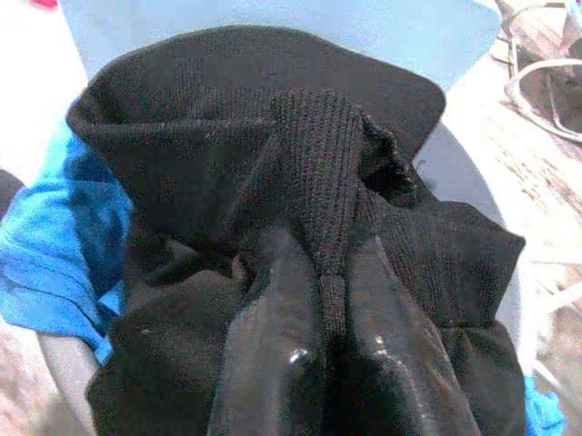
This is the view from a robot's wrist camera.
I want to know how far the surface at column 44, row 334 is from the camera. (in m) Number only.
0.13
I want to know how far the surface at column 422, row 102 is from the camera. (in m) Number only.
0.16
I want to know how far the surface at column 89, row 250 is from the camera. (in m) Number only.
0.14
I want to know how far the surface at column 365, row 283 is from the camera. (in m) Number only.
0.06
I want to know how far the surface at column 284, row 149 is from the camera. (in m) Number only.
0.08
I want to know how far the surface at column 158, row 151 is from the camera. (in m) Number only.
0.12
